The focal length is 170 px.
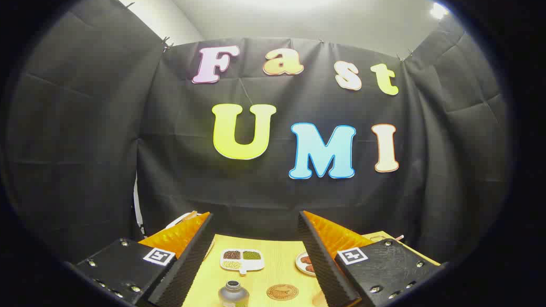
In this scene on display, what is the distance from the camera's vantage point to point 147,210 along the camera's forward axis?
2.475 ft

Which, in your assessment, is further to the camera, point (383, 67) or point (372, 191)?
point (383, 67)

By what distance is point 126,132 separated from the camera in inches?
26.38

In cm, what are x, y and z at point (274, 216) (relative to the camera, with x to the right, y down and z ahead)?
(1.2, 34.4, 76.4)

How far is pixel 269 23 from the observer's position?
1511 millimetres

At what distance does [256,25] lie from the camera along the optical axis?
61.39 inches

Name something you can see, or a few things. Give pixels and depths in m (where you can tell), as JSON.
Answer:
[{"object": "round brown coaster", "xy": [282, 292]}, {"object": "yellow tabletop", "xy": [279, 266], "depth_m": 0.477}, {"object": "small grey metal bottle", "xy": [233, 298]}]

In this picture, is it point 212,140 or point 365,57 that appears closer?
point 212,140

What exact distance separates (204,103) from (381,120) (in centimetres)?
100.2

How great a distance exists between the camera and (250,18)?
4.714 feet

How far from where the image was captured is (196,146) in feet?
2.578

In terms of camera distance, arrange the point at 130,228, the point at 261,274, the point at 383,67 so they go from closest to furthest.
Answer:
the point at 261,274
the point at 130,228
the point at 383,67

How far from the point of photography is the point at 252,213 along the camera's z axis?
0.763 m

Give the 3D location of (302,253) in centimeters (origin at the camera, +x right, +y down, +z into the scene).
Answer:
(12.1, 43.7, 54.4)

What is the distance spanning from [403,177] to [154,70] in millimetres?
1764

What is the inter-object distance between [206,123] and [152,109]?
39.2 cm

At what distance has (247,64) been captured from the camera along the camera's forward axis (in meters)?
0.866

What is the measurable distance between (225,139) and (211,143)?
76mm
